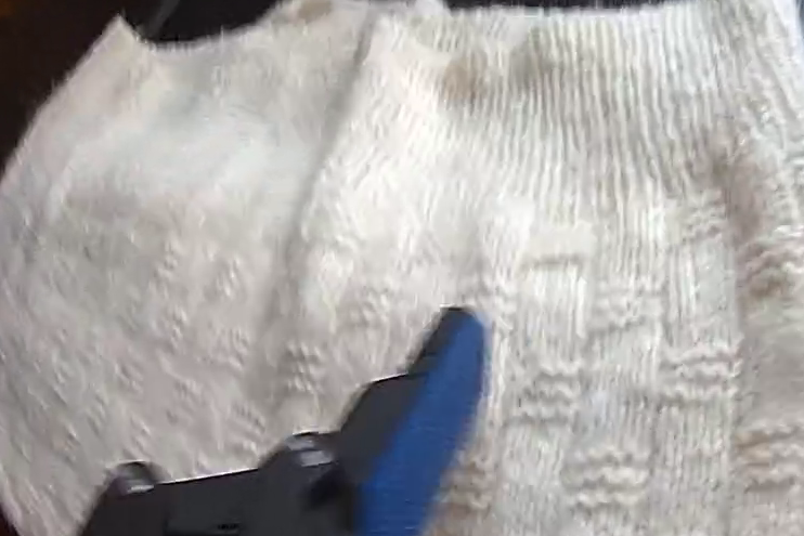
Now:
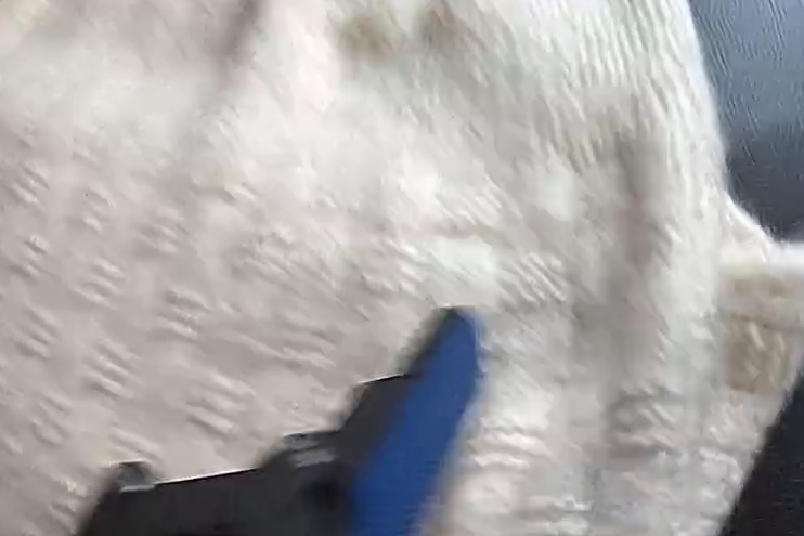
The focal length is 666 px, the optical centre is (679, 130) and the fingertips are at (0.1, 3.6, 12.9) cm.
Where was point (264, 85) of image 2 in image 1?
[369, 137]
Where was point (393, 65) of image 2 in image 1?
[490, 107]
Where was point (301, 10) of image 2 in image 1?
[403, 61]
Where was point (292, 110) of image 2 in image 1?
[395, 161]
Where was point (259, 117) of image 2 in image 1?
[364, 169]
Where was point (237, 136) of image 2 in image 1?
[343, 189]
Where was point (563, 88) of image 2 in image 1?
[655, 112]
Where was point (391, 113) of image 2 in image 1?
[489, 155]
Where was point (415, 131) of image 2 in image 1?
[512, 171]
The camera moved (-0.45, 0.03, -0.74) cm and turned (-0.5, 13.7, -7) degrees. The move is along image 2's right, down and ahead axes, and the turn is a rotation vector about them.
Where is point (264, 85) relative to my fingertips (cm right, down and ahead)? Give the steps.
Same point in image 1: (369, 137)
Lens distortion: too large to triangulate
Depth by eye ≈ 19.1 cm
Right of the camera ≈ -13.9 cm
Down from the camera ≈ -1.5 cm
From the fingertips = (right, down, depth) - fingertips = (-13.9, -1.5, 19.1) - (0.1, 3.6, 12.9) = (-14.0, -5.1, 6.2) cm
Is that point where the fingertips would close? no
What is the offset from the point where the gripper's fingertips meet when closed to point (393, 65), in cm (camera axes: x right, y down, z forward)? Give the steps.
Same point in image 1: (490, 107)
Lens distortion: too large to triangulate
Depth by eye ≈ 19.7 cm
Right of the camera ≈ -9.1 cm
Down from the camera ≈ -2.1 cm
From the fingertips = (right, down, depth) - fingertips = (-9.1, -2.1, 19.7) - (0.1, 3.6, 12.9) = (-9.2, -5.7, 6.8) cm
Is that point where the fingertips would close? no
